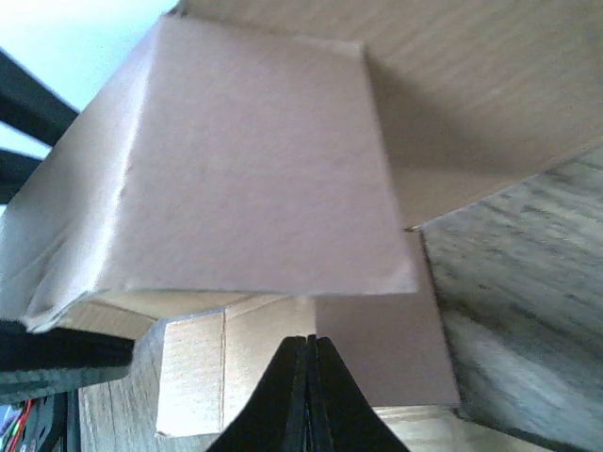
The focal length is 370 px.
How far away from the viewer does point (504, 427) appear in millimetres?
94

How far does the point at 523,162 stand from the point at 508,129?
1.6 centimetres

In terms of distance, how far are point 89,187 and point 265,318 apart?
10.8cm

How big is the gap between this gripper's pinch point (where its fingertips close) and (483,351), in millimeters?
52

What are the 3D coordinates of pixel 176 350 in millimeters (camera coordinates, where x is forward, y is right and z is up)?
(196, -66, -67)

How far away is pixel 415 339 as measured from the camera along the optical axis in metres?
0.117

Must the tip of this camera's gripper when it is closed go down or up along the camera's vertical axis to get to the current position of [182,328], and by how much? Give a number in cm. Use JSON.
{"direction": "down", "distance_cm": 2.1}

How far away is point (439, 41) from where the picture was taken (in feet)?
0.253

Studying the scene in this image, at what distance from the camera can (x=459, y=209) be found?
12.5 cm

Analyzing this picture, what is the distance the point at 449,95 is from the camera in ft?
0.289

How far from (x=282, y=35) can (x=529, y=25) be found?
0.052 m

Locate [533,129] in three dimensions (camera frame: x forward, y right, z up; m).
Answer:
(0.099, 0.063, 0.026)

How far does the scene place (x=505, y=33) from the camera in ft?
0.253

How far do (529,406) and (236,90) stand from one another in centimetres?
10.2

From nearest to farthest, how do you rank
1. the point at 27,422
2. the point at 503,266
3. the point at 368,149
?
the point at 368,149 < the point at 503,266 < the point at 27,422

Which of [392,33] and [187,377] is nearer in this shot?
[392,33]

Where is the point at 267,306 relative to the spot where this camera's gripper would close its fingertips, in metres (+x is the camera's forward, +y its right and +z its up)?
(0.071, -0.016, -0.002)

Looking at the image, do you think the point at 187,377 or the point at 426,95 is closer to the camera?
the point at 426,95

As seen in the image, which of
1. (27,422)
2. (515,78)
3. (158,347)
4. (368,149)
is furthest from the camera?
(27,422)

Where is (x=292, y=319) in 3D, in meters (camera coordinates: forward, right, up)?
(0.153, -0.003, -0.039)

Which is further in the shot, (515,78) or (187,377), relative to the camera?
(187,377)

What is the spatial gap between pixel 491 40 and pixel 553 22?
1.2 centimetres

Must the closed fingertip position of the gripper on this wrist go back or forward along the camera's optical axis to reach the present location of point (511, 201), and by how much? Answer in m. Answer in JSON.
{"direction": "forward", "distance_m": 0.019}

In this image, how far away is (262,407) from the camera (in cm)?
6.1

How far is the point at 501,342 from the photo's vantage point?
10.2 centimetres

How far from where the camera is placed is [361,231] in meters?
0.052

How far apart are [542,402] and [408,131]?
7.6cm
